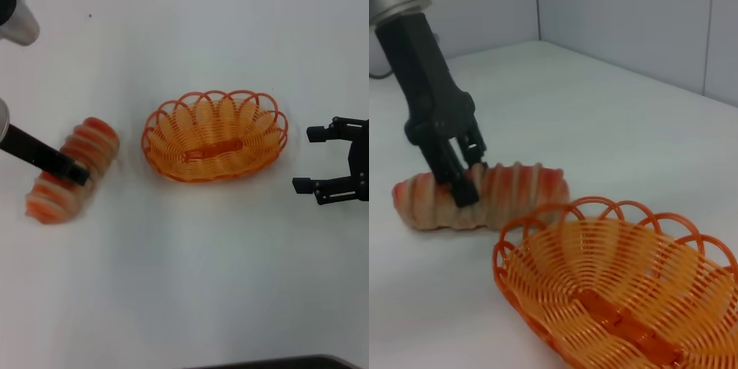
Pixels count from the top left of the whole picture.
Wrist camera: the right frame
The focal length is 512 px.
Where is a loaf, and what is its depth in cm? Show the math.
Position in the image: (514, 186)
Endpoints: (394, 201), (568, 194)
Size in the image = √((568 - 394)² + (201 - 194)²) = 174 px
Real size ≈ 14.3 cm
Depth = focal length · real size / size in the image = 512 · 14.3 / 174 = 42.1 cm
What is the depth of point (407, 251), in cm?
40.5
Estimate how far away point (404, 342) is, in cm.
31.8
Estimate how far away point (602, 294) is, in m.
0.330
